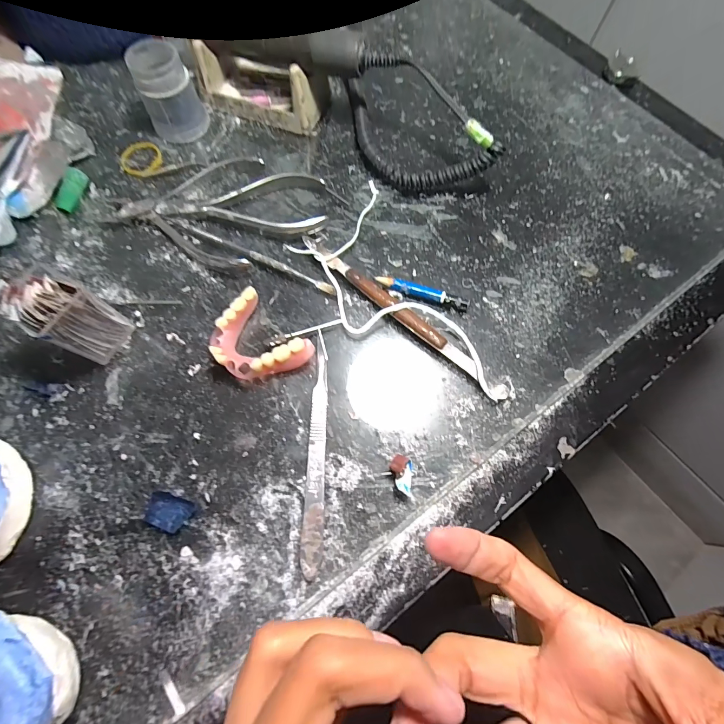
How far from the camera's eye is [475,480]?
0.214 metres

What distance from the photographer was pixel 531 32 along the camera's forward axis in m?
0.360

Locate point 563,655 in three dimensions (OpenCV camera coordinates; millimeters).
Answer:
(69, 101, 124)

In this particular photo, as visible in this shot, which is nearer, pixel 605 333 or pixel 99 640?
pixel 99 640

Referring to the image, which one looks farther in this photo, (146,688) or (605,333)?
(605,333)

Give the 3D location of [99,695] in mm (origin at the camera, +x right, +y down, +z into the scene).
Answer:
(-126, 160, 173)

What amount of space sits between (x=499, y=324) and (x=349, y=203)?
0.147 m

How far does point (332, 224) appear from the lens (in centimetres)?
27.4

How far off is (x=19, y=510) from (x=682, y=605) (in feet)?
3.850

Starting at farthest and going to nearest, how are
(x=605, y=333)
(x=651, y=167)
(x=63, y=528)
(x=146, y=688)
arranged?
(x=651, y=167) → (x=605, y=333) → (x=63, y=528) → (x=146, y=688)

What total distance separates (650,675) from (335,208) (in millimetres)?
295

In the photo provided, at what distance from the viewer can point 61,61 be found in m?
0.322

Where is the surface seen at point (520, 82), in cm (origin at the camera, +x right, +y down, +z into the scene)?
(14.9, -26.2, 33.7)

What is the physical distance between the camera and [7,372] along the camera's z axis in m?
0.225

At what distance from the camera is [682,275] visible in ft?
0.869

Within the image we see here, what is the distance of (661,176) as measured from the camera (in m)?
0.302

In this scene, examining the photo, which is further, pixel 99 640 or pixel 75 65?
pixel 75 65

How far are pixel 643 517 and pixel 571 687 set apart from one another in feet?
3.448

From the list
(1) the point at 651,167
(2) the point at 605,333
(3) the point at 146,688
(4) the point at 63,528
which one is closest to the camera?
(3) the point at 146,688

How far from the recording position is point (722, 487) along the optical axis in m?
0.787

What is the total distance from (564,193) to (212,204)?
0.276 meters

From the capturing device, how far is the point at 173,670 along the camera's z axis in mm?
175

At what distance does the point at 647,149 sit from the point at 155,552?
0.474m
